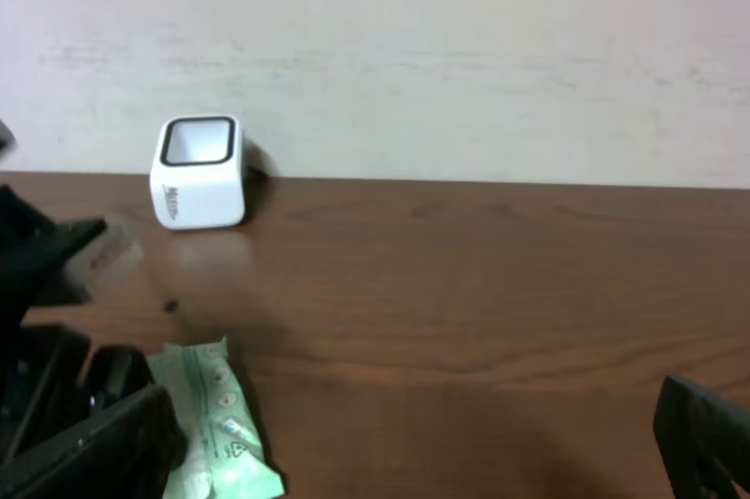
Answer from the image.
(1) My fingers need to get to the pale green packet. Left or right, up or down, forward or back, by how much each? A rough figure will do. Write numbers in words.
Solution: left by nine centimetres, down by thirteen centimetres and forward by ten centimetres
